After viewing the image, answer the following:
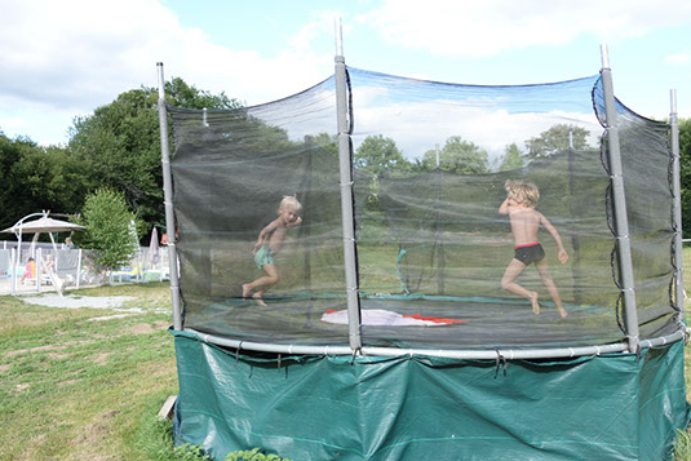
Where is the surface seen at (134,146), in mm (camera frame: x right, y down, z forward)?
(-13591, -5418, 33437)

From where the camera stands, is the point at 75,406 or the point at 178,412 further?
the point at 75,406

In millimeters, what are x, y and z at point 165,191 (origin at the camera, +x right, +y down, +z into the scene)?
(-1137, -245, 3283)

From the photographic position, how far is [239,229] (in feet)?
9.98

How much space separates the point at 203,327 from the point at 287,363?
0.72 m

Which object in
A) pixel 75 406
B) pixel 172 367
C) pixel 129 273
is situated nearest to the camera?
pixel 75 406

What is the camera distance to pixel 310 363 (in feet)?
8.91

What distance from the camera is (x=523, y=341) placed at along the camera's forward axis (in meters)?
2.65

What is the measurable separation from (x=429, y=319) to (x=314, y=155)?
1280 mm

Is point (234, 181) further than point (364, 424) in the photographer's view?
Yes

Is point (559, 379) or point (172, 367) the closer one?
point (559, 379)

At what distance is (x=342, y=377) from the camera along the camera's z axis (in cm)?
262

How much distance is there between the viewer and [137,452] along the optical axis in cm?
319

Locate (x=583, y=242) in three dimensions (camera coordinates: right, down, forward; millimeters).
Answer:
(1243, 61, 2767)

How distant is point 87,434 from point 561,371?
3.14 meters

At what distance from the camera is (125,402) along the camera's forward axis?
432cm

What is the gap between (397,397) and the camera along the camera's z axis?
2.56m

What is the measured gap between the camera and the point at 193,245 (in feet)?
10.6

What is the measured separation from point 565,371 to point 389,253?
111 cm

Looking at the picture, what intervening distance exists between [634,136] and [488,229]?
1.16 m

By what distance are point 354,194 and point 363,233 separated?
238 mm

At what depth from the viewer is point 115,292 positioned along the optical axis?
46.8ft

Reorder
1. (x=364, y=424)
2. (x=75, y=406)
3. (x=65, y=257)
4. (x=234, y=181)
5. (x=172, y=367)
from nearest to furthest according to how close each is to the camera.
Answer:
(x=364, y=424) → (x=234, y=181) → (x=75, y=406) → (x=172, y=367) → (x=65, y=257)
